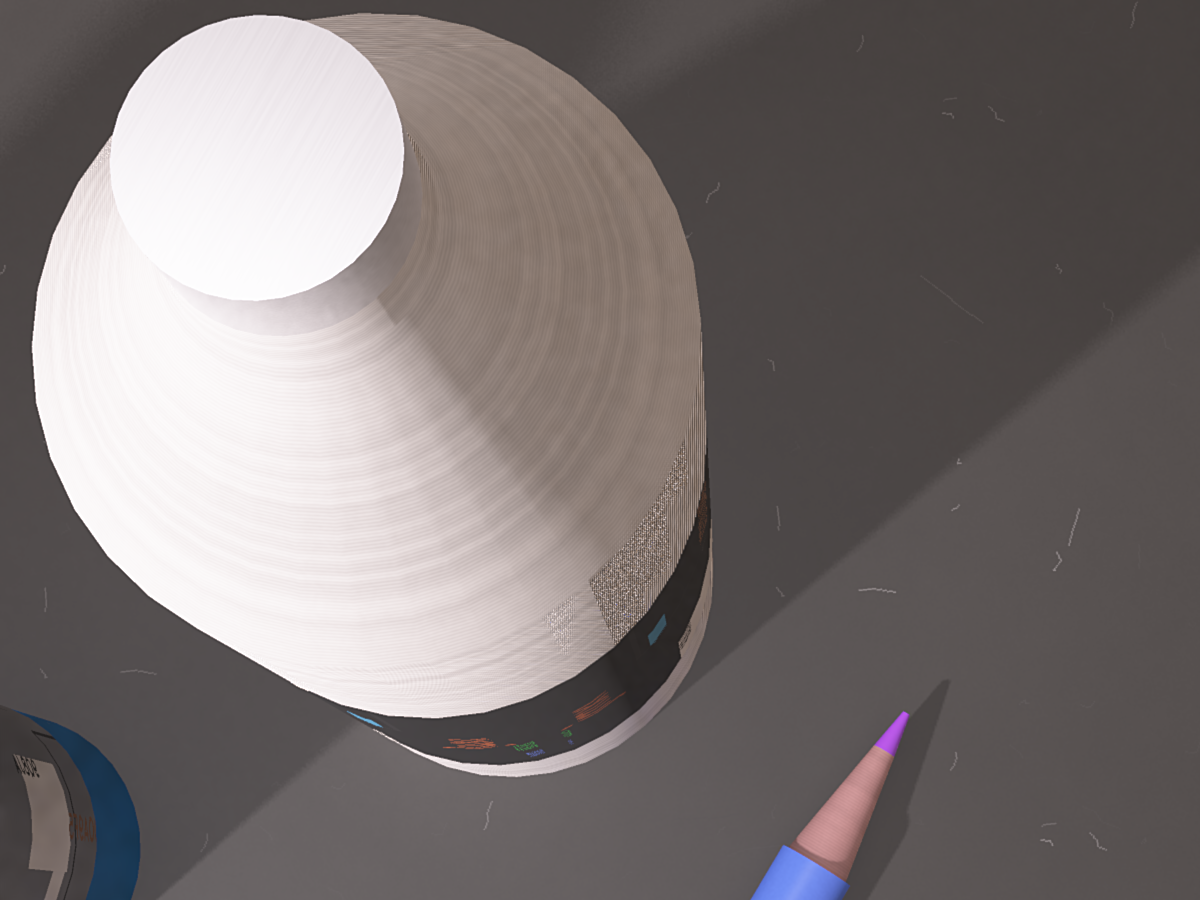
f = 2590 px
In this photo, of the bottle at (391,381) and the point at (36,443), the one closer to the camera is the bottle at (391,381).
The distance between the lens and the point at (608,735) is 52.7 cm.
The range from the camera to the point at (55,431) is 33.4 cm.
